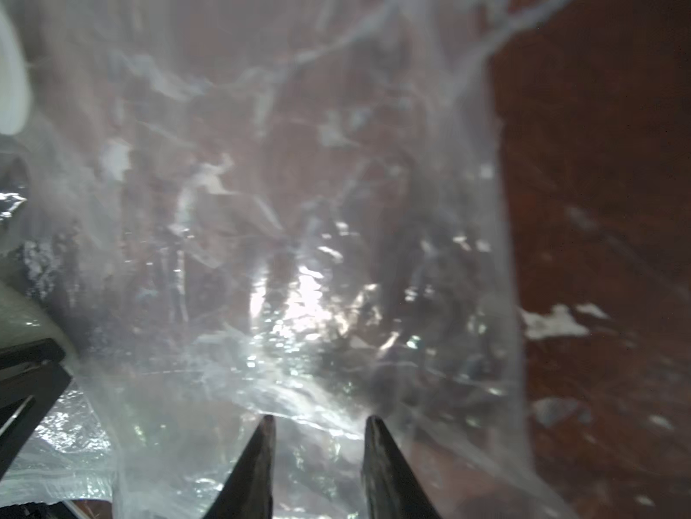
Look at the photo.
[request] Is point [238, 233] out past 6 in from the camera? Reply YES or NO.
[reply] NO
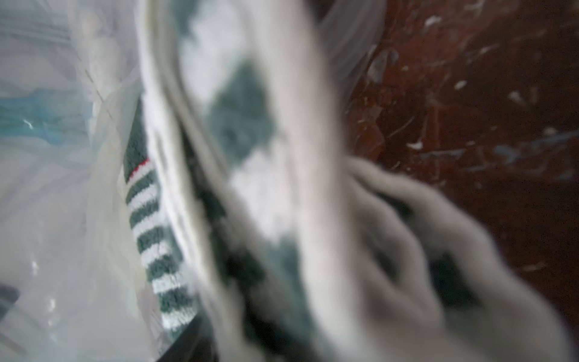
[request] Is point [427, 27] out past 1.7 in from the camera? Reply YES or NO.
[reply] YES
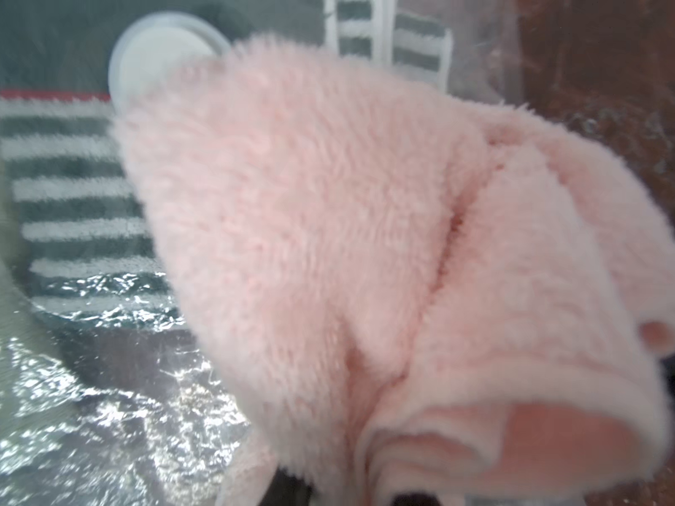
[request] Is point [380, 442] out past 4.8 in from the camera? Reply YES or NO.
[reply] NO
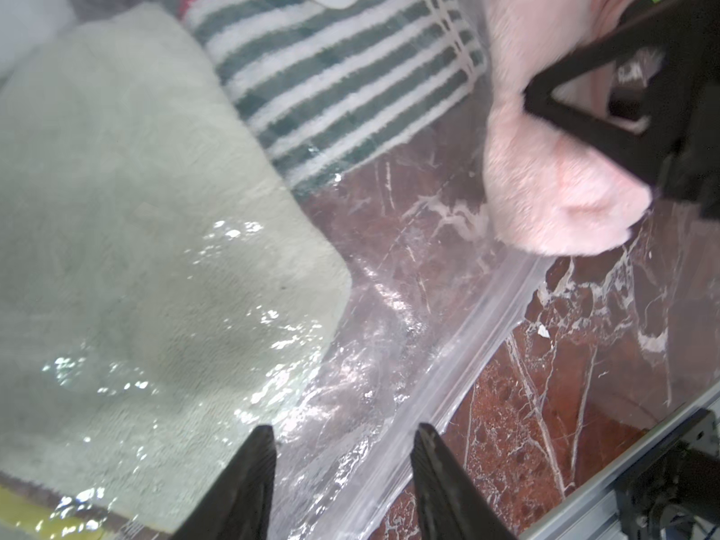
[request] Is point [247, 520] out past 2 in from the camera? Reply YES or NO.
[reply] YES
